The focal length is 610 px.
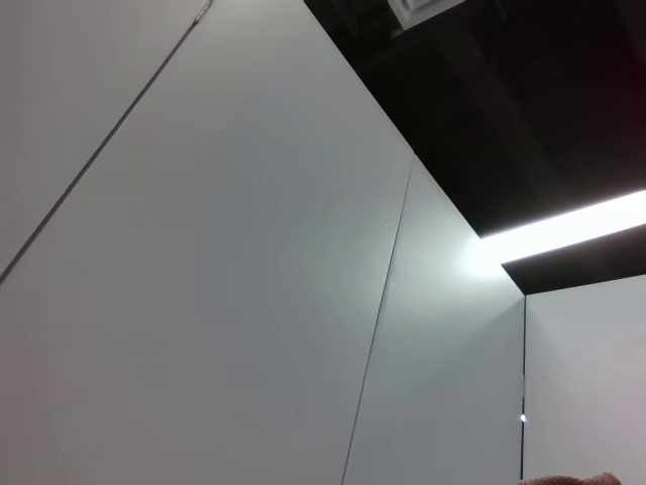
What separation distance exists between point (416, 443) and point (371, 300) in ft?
0.630

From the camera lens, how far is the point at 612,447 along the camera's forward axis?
3.120ft

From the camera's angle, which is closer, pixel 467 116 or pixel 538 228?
pixel 467 116

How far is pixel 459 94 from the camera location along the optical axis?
2.577 metres

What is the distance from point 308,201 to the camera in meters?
0.751

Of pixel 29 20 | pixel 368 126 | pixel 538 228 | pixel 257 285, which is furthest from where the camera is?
pixel 538 228

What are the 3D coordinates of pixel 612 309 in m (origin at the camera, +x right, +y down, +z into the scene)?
(0.524, 0.114, 1.100)

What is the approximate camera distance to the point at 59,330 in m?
0.467

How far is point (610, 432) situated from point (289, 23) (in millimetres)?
781

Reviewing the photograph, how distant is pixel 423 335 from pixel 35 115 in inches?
23.32

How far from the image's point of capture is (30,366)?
1.459 ft

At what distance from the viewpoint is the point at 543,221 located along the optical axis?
10.429 ft

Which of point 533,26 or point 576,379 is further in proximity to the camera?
point 533,26

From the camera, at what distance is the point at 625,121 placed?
8.058 feet

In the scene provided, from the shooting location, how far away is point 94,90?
551mm

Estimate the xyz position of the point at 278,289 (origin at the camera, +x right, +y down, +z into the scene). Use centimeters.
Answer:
(-4.1, 4.8, 66.5)

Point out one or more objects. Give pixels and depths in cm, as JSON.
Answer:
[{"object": "pale wall panel", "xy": [203, 304], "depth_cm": 57.9}, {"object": "light strip", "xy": [575, 227], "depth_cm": 307.5}]

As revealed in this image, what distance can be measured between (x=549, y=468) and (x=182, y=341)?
72.2cm
